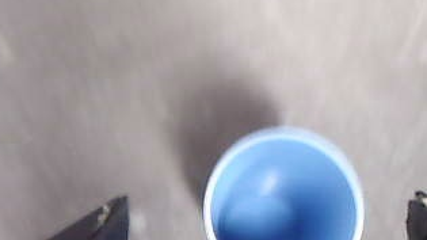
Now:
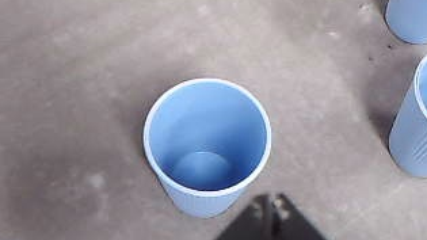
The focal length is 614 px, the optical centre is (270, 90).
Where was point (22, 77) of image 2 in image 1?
[57, 85]
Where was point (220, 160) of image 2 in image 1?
[283, 208]
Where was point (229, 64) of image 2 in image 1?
[302, 84]
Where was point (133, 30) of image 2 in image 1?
[190, 33]
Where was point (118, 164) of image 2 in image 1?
[164, 203]
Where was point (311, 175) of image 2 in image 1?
[390, 233]
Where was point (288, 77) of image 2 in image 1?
[370, 106]
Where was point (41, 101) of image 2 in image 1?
[78, 116]
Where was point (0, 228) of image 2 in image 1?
out of view
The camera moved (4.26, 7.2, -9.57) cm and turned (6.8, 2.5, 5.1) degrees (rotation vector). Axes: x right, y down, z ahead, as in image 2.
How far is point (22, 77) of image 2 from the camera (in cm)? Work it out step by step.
Same point in image 1: (57, 85)
Lens distortion: small
Without the rotation = (57, 85) rotated by (-6.8, -2.5, -5.1) degrees = (28, 179)
Shift in y = 179 - 77 = 102 px
Pixels from centre = 179 - 90 = 89 px
Depth = (focal length × move down - pixels from centre × move ahead) / shift = (614 × 7.2 - 89 × (-9.57)) / 102 = (4420.8 - (-851.73)) / 102 = 5272.53 / 102 = 51.7 cm
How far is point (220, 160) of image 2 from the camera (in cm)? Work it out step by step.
Same point in image 1: (283, 208)
Lens distortion: small
Without the rotation = (283, 208) rotated by (-6.8, -2.5, -5.1) degrees = (270, 285)
Shift in y = 285 - 160 = 125 px
Pixels from centre = 285 - 90 = 195 px
Depth = (focal length × move down - pixels from centre × move ahead) / shift = (614 × 7.2 - 195 × (-9.57)) / 125 = (4420.8 - (-1866.15)) / 125 = 6286.95 / 125 = 50.3 cm
